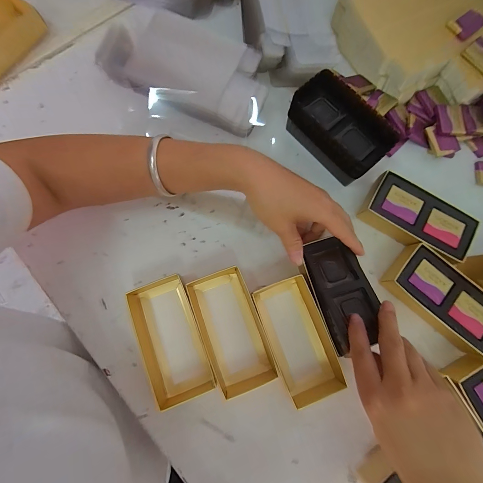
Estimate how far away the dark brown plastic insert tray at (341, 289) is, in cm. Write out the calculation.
Endpoints: (325, 238), (371, 345)
Real size ~ 11.7 cm
Size in the image = sqrt((371 - 325)**2 + (345 - 238)**2) = 116 px
Focal length ~ 270 px
Depth = focal length * real size / size in the image = 270 * 11.7 / 116 = 27.2 cm
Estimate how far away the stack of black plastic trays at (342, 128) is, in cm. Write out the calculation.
Endpoints: (299, 87), (376, 163)
Real size ~ 12.5 cm
Size in the image = sqrt((376 - 299)**2 + (163 - 87)**2) = 108 px
Depth = focal length * real size / size in the image = 270 * 12.5 / 108 = 31.2 cm
